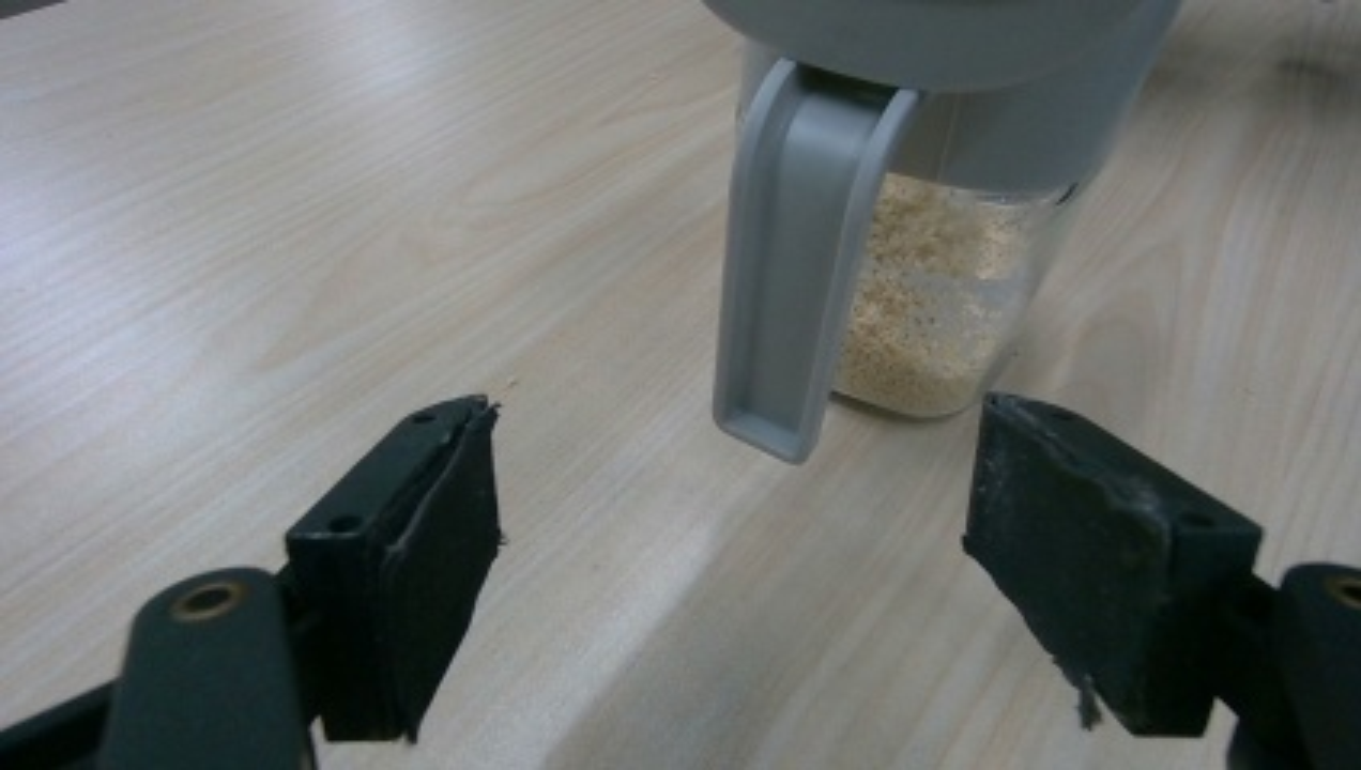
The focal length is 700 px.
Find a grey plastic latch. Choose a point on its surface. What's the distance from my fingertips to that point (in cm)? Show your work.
Where the fingertips would meet: pixel (740, 431), depth ≈ 11.4 cm
Grey plastic latch: pixel (823, 129), depth ≈ 10.6 cm
Ahead = object depth - fingertip depth = 10.6 - 11.4 = -0.8 cm
Right of the fingertips ≈ 1.2 cm
Down from the fingertips ≈ -4.7 cm
Total distance = sqrt(ahead^2 + right^2 + down^2) = sqrt((-0.8)^2 + 1.2^2 + (-4.7)^2) = 4.9 cm
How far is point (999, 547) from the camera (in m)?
0.092
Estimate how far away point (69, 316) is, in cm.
20.9
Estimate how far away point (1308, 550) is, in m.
0.152
